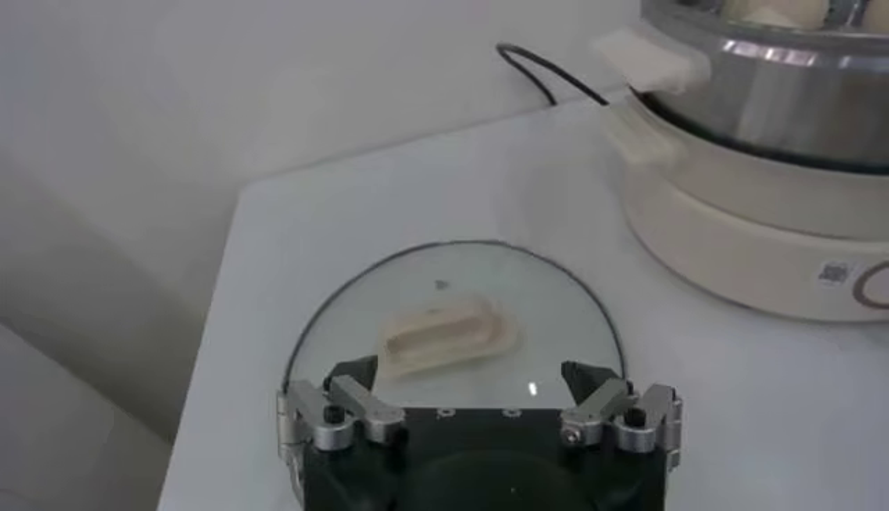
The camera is 0.329 m above the table.
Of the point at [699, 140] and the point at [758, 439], the point at [699, 140] is higher.
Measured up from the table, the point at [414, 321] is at 0.055 m.
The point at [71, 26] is 0.225 m above the table.
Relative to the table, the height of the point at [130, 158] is 0.082 m.
